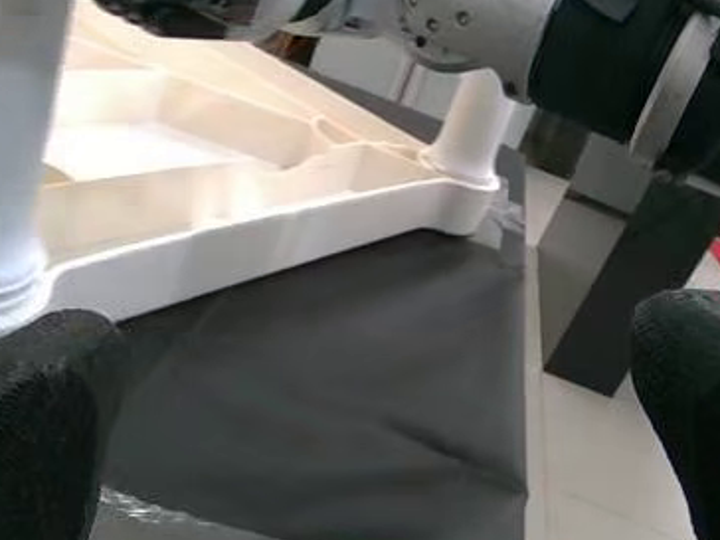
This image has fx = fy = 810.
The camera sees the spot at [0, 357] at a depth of 0.080 m.
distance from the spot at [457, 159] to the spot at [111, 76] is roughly 0.218 m
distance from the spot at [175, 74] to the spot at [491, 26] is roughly 0.286 m
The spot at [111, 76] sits 0.471 m from the camera.
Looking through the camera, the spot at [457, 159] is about 0.511 m away.
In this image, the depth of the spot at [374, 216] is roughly 0.457 m.
